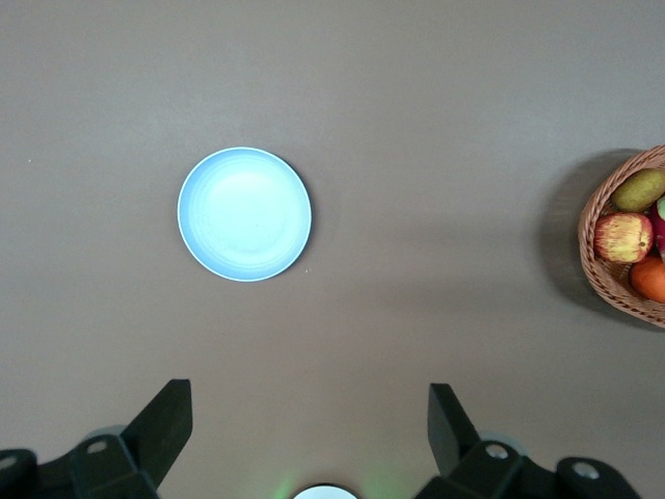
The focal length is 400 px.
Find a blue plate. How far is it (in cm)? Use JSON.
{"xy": [245, 214], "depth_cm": 60.9}
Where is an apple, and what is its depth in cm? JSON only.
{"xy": [621, 237], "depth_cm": 53.4}
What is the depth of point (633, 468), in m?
0.687
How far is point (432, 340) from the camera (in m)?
0.652
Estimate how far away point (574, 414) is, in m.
0.672
